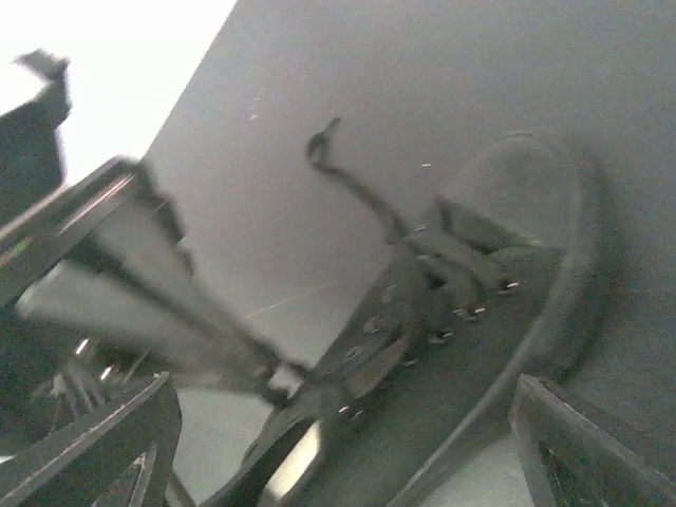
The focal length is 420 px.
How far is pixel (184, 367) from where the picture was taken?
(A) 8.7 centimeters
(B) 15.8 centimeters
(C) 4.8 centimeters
B
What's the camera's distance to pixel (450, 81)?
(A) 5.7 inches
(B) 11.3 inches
B
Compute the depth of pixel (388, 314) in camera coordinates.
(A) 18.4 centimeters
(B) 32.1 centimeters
A
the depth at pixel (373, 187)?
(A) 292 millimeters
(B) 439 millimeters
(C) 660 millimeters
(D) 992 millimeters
A
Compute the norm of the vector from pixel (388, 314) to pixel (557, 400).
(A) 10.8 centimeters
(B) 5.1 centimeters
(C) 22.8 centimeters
A
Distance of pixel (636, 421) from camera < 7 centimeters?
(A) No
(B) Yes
A
